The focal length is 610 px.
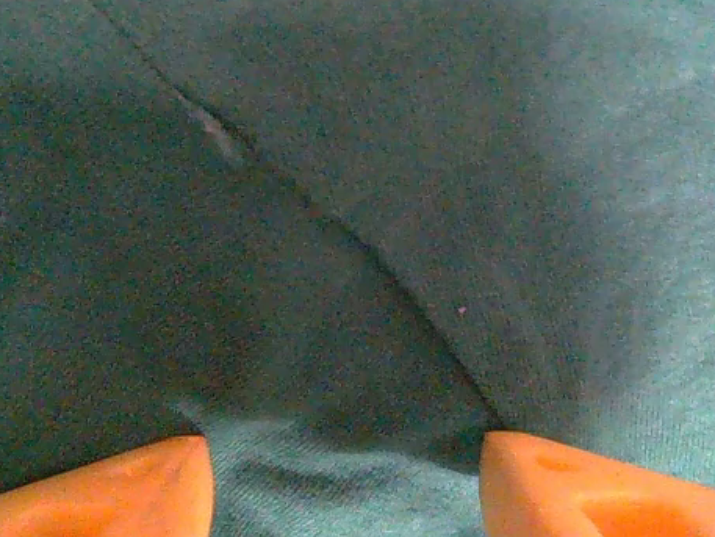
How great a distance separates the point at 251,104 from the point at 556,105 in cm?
4.4

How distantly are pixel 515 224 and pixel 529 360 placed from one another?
0.85 inches

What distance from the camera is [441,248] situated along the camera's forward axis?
92 millimetres

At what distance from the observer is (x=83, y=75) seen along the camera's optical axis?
0.246ft

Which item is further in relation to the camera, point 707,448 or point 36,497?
point 707,448

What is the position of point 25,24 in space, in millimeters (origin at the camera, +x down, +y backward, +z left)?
(-32, -75, 43)

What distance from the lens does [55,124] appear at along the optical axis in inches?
3.11

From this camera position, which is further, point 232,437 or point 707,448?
point 707,448

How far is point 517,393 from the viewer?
97 mm

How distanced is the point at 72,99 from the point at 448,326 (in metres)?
0.061

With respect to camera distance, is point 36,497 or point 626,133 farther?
point 626,133

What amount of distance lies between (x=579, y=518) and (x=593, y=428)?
0.116ft

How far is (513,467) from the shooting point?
0.266 ft

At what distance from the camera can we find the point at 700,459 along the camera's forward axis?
0.109m

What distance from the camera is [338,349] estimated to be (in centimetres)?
8.9

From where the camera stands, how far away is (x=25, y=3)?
0.075m

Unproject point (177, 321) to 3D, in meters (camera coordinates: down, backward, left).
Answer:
(0.007, -0.084, 0.025)

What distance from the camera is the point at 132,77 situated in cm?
7.6

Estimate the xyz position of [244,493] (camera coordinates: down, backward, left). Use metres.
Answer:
(0.033, -0.089, 0.016)

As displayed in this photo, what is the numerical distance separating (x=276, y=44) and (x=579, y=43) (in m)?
0.044
